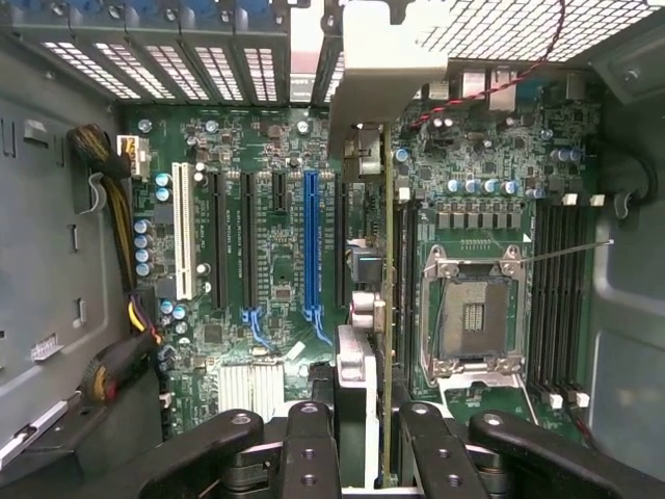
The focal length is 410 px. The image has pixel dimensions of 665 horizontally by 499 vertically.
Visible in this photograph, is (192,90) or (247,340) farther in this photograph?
(247,340)

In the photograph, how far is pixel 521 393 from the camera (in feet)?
0.970

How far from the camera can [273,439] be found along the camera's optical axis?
101 mm

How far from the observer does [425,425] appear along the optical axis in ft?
0.328

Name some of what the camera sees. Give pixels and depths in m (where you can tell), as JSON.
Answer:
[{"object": "gpu", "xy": [389, 311]}, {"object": "CPU socket", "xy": [474, 311], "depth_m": 0.292}]

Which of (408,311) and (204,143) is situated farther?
(408,311)

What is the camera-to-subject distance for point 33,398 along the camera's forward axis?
0.564ft

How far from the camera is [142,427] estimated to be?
0.754 feet

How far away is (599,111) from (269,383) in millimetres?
299

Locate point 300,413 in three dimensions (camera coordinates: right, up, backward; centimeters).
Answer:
(-0.8, -4.2, -10.8)

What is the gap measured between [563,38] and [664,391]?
21.5cm

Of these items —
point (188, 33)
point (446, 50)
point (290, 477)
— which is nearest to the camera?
point (290, 477)

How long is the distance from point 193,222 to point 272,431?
188mm

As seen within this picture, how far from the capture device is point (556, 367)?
0.300 metres

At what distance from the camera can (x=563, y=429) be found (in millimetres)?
308

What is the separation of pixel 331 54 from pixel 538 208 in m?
0.188

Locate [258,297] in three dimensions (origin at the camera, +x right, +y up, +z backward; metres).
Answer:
(-0.049, -0.029, -0.276)

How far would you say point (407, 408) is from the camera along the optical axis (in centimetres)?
11.3
